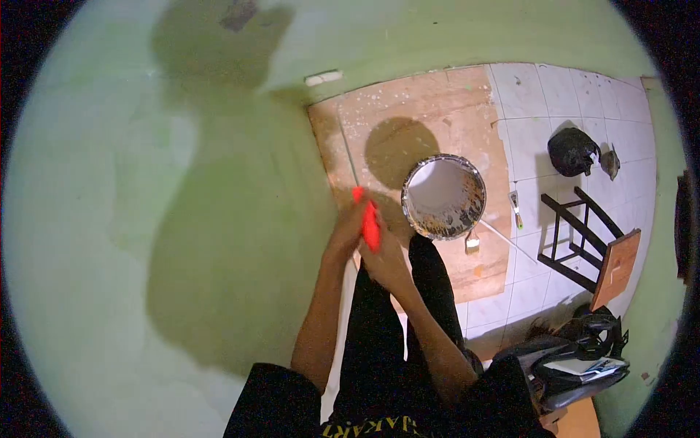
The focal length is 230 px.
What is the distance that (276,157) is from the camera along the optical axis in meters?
0.663

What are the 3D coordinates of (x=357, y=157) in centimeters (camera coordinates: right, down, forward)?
(3.8, -31.7, 98.9)

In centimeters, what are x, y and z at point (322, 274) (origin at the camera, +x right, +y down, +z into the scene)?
(-4.5, 7.7, 36.7)

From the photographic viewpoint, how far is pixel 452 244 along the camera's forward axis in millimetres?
1037

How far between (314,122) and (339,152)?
18.9 centimetres

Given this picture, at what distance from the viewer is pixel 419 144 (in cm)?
90.3

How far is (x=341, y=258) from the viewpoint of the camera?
377 millimetres

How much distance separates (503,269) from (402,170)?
2.599ft

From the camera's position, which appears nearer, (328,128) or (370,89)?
(370,89)

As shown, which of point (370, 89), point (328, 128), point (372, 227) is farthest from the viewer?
point (328, 128)

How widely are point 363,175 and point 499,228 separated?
0.738 metres

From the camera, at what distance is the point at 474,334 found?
1.203 metres

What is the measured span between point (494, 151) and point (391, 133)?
1.602ft

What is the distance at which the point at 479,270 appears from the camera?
3.489 ft

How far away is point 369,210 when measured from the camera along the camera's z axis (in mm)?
401

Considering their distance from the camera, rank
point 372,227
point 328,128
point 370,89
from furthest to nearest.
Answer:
1. point 328,128
2. point 370,89
3. point 372,227

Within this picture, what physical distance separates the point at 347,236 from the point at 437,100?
80.9 centimetres

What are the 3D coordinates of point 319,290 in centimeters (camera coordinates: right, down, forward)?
(-4.9, 10.5, 36.4)

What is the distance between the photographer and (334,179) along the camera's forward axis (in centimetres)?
103.5

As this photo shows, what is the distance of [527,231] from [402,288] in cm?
105.2

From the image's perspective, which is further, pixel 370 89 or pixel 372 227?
pixel 370 89

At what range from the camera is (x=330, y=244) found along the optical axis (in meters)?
0.380
